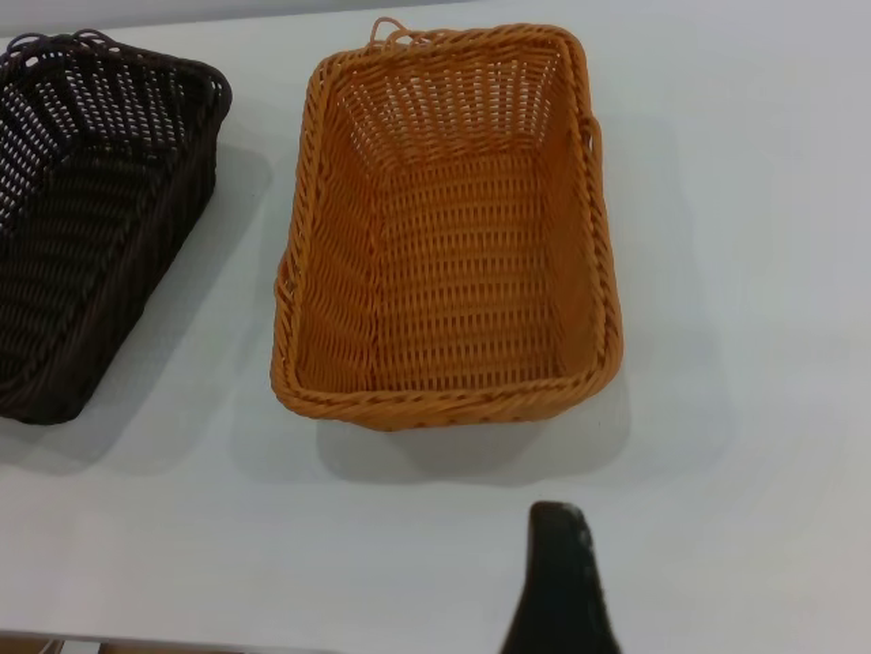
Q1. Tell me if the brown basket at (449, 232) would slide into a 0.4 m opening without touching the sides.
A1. yes

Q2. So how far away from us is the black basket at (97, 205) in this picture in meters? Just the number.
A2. 0.641

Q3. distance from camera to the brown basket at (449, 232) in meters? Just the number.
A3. 0.579

